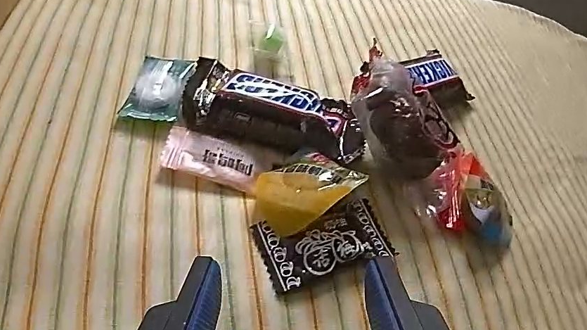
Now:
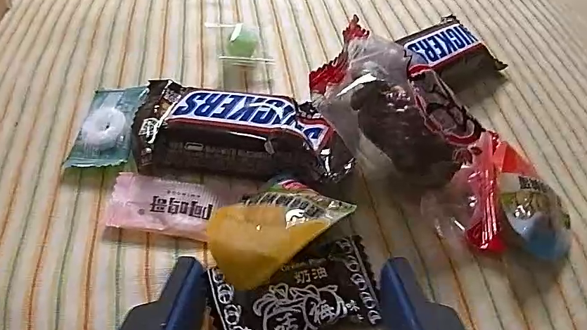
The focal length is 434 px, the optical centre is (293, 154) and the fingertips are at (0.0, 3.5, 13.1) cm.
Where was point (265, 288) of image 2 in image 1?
[303, 234]
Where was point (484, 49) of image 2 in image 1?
[459, 82]
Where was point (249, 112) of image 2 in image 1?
[288, 97]
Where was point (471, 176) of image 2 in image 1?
[442, 175]
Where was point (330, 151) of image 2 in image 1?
[344, 138]
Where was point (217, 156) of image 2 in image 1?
[260, 127]
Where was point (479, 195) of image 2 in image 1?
[447, 190]
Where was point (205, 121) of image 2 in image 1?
[254, 98]
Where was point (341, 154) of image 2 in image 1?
[356, 141]
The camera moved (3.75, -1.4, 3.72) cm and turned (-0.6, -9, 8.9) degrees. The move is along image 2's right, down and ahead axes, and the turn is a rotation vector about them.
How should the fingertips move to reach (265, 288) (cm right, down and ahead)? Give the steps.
Match in image 1: (303, 234)
Lens distortion: small
With the camera's turn undone = (303, 234) rotated by (0.6, 9, -8.9) degrees = (384, 223)
Shift in x = 384 − 265 = 119 px
Pixels from centre = 384 − 293 = 91 px
Depth = (focal length × move right − pixels from centre × move ahead) ÷ shift = (434 × 3.75 − 91 × 3.72) ÷ 119 = (1627.5 − 338.52) ÷ 119 = 1288.98 ÷ 119 = 10.8 cm
Right of the camera ≈ -0.7 cm
Down from the camera ≈ 3.5 cm
From the fingertips = (right, down, depth) − fingertips = (-0.7, 3.5, 10.8) − (0.0, 3.5, 13.1) = (-0.7, 0.0, -2.3) cm
Between the fingers? yes
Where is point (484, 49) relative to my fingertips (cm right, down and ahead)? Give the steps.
Match in image 1: (459, 82)
Lens distortion: too large to triangulate
Depth ≈ 18.6 cm
Right of the camera ≈ 9.0 cm
Down from the camera ≈ -5.0 cm
From the fingertips = (right, down, depth) − fingertips = (9.0, -5.0, 18.6) − (0.0, 3.5, 13.1) = (9.0, -8.5, 5.5) cm
Between the fingers? no
